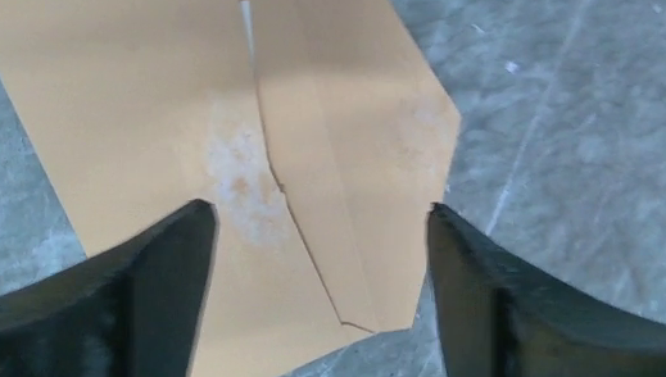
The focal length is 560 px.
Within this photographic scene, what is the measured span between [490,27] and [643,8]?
0.325 feet

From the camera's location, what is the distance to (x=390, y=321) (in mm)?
303

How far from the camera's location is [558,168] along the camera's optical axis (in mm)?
308

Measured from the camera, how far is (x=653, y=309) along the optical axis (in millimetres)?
388

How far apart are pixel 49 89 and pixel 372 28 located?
5.18 inches

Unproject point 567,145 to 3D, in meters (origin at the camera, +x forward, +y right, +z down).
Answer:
(0.305, 0.131, -0.024)

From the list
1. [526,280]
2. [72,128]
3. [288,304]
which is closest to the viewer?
[526,280]

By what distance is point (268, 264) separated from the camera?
262mm

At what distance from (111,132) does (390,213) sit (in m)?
0.135

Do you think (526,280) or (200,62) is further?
(200,62)

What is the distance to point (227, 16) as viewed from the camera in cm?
21.5

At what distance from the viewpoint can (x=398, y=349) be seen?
31.4 cm

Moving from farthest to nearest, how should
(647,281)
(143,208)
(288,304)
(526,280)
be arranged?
1. (647,281)
2. (288,304)
3. (143,208)
4. (526,280)

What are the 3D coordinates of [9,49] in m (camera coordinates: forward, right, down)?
(0.192, -0.114, -0.049)

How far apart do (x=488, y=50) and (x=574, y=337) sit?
223 millimetres

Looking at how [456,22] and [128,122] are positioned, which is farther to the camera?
[456,22]

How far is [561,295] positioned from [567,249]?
27.0cm

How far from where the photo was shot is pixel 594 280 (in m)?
0.354

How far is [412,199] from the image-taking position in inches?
11.00

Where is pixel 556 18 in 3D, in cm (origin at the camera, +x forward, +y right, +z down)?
(27.1, 11.3, -8.6)

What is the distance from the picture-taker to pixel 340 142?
0.832ft

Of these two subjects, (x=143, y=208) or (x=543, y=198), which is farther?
(x=543, y=198)
